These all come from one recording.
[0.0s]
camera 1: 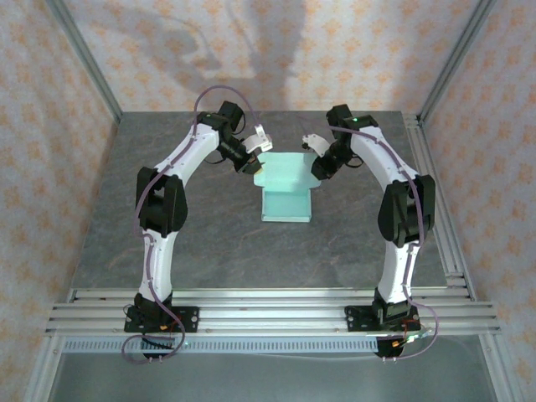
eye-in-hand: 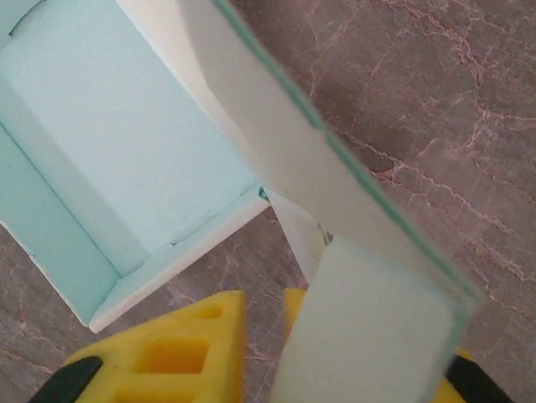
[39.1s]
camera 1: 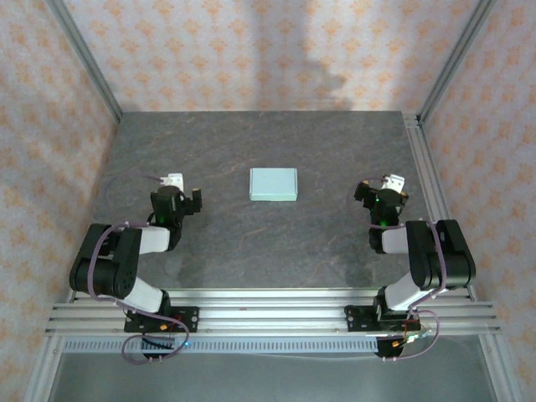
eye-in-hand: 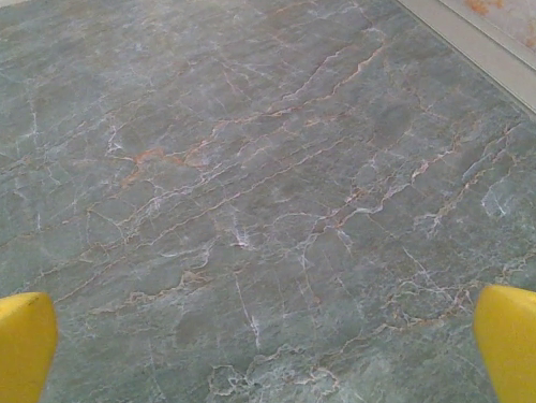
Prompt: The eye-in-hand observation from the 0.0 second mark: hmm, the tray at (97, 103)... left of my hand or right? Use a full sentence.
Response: The tray at (97, 103) is positioned to the gripper's left.

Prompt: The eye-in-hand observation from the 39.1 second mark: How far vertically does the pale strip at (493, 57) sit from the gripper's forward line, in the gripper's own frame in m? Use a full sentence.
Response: In the wrist view, the vertical jog that puts the tool tip in line with the pale strip at (493, 57) is 0.003 m up.

